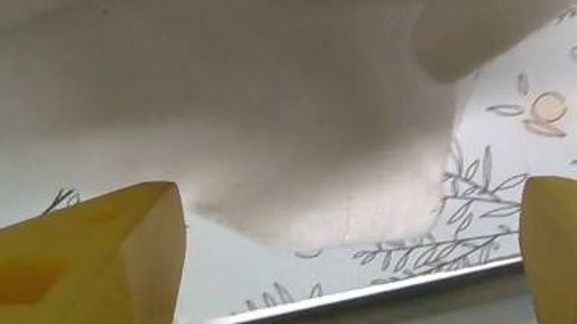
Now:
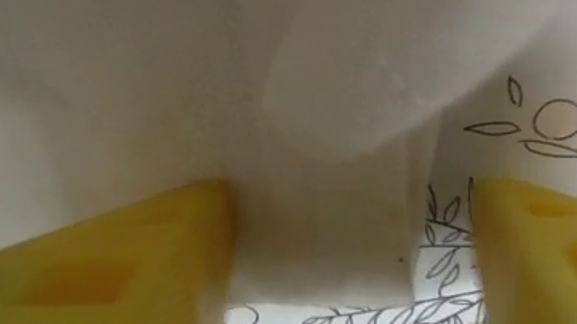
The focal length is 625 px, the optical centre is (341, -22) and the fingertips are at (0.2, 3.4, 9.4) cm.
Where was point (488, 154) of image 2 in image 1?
[501, 128]
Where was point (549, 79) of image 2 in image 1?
[545, 77]
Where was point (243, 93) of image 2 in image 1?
[353, 50]
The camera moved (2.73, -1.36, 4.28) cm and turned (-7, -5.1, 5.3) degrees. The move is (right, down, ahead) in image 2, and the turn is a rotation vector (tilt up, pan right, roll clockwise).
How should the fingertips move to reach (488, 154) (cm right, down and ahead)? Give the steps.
In image 1: (501, 128)
Lens distortion: small
Corrected for the turn = (501, 128) rotated by (7, 5.1, -5.3) degrees = (568, 34)
Disparity in y = 34 - 154 = -120 px
Pixels from centre = 34 - (-22) = 56 px
Depth = (focal length · move down - pixels from centre · move ahead) / disparity = (625 · (-1.36) - 56 · 4.28) / (-120) = (-850 - 239.68) / (-120) = -1089.68 / (-120) = 9.1 cm
Right of the camera = (x - centre x) · depth / focal length = (488 - 341) · 9.1 / 625 = 2.1 cm
Down from the camera = (y - centre y) · depth / focal length = (154 - (-22)) · 9.1 / 625 = 2.6 cm
From the fingertips = (right, down, depth) - fingertips = (2.1, 2.6, 9.1) - (0.2, 3.4, 9.4) = (1.9, -0.8, -0.3) cm
Between the fingers? yes
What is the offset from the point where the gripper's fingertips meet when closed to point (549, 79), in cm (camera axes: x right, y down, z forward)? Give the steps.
In image 1: (545, 77)
Lens distortion: small
Corrected for the turn = (545, 77) rotated by (7, 5.1, -5.3) degrees = (611, -20)
Disparity in y = -20 - 79 = -99 px
Pixels from centre = -20 - (-22) = 2 px
Depth = (focal length · move down - pixels from centre · move ahead) / disparity = (625 · (-1.36) - 2 · 4.28) / (-99) = (-850 - 8.56) / (-99) = -858.56 / (-99) = 8.7 cm
Right of the camera = (x - centre x) · depth / focal length = (549 - 341) · 8.7 / 625 = 2.9 cm
Down from the camera = (y - centre y) · depth / focal length = (79 - (-22)) · 8.7 / 625 = 1.4 cm
From the fingertips = (right, down, depth) - fingertips = (2.9, 1.4, 8.7) - (0.2, 3.4, 9.4) = (2.7, -2.0, -0.7) cm
Between the fingers? no
